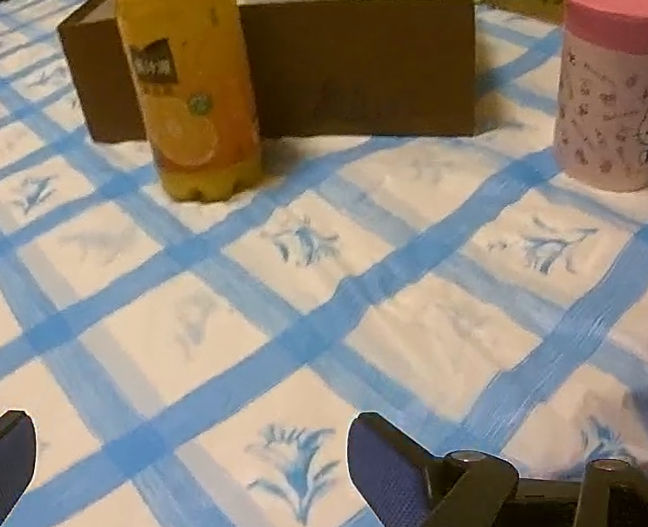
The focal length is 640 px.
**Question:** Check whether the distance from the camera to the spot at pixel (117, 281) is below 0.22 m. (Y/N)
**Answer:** N.

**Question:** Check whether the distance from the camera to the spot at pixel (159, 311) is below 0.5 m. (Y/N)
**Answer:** Y.

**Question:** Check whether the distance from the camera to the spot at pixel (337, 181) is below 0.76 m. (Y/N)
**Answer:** Y.

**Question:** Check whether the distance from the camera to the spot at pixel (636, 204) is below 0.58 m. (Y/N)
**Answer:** Y.

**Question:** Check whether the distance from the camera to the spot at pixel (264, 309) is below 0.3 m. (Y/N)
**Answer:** N.

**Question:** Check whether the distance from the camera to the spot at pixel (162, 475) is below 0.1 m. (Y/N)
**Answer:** N.

